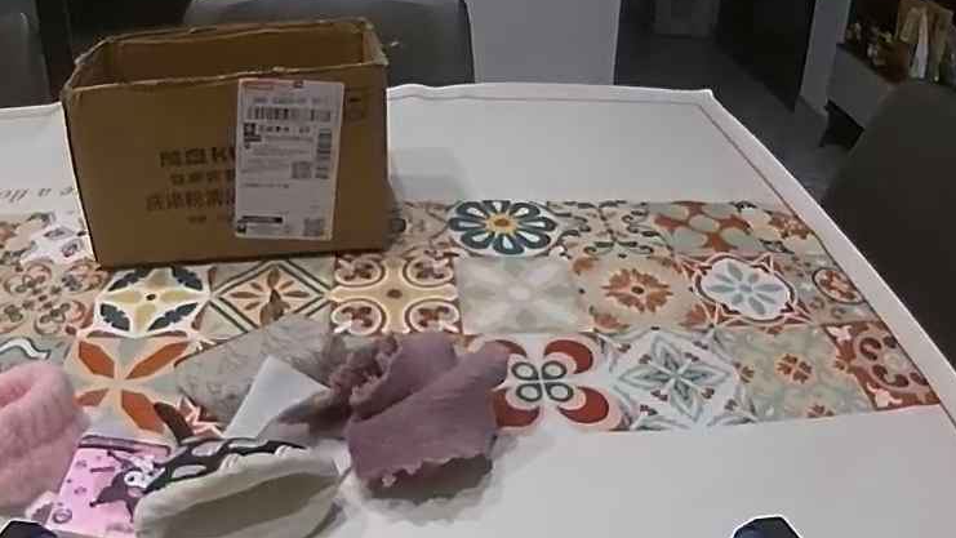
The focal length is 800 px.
To keep the black-and-cream pouch at [239, 502] from colliding with the fluffy pink cuff at [12, 432], which sideways direction in the image should it not be moved, right or left? Left.
In a horizontally flipped copy of this image, which side of the fluffy pink cuff at [12, 432] would the black-and-cream pouch at [239, 502] be on, right or left? Left.
